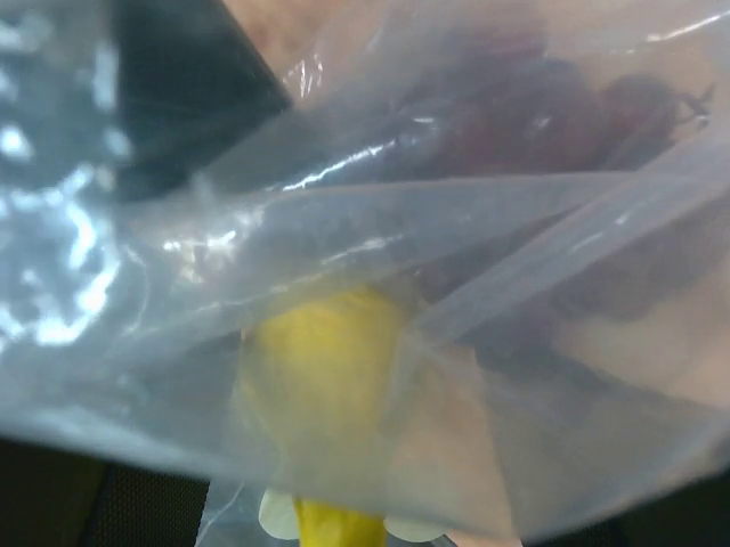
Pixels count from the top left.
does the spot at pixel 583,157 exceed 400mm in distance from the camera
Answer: no
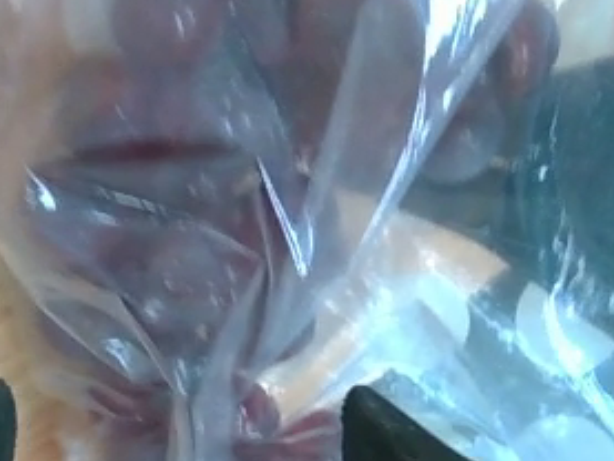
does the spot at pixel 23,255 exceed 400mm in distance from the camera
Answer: no
